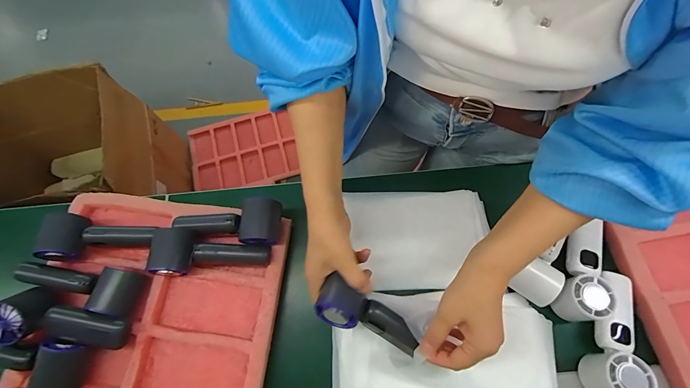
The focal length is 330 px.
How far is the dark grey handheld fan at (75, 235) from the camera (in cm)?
45.7
